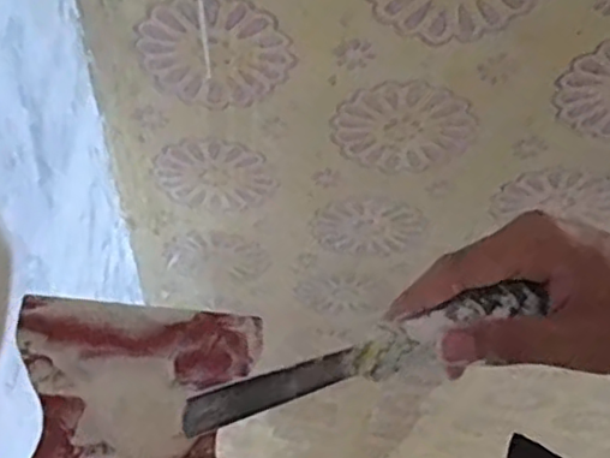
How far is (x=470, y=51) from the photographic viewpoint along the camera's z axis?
1.685ft

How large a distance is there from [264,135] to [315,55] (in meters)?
0.103

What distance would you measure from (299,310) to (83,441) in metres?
0.576

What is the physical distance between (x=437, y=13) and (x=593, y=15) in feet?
0.303

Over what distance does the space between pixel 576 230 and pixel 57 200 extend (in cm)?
31.2

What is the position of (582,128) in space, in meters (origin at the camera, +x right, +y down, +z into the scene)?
(0.203, -0.074, 0.579)

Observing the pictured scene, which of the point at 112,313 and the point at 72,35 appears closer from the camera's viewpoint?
the point at 112,313

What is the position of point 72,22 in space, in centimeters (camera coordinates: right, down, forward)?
(-14.7, -13.1, 49.3)

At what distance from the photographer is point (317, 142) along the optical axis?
61.9cm

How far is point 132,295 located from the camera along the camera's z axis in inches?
32.71

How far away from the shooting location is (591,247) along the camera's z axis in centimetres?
36.5

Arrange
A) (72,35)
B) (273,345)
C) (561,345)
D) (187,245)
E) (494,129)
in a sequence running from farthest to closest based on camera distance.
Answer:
(273,345) → (187,245) → (494,129) → (72,35) → (561,345)

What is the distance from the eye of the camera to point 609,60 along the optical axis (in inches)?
20.18

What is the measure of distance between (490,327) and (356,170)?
306 mm

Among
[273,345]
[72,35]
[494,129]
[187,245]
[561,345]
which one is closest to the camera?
[561,345]

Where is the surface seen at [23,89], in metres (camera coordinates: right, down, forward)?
(-0.148, -0.073, 0.408)

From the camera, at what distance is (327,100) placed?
0.571m

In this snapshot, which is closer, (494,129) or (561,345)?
(561,345)

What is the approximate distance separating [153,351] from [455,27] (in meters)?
0.274

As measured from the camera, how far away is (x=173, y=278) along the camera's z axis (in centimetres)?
85.8

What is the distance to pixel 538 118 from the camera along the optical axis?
1.882 ft

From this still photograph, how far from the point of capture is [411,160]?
63.2 cm

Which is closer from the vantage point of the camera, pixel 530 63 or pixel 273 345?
pixel 530 63
